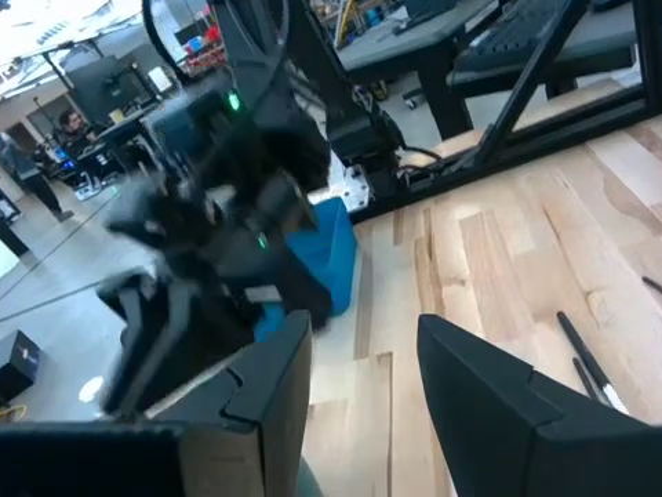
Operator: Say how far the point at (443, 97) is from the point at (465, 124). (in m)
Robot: about 0.073 m
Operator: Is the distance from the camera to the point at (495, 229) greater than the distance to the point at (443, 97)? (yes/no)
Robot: no
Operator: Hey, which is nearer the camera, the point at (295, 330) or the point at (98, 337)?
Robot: the point at (295, 330)
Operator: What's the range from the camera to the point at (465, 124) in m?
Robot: about 0.917 m
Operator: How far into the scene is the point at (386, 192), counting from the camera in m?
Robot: about 0.662 m
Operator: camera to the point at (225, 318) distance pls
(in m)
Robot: about 0.260 m
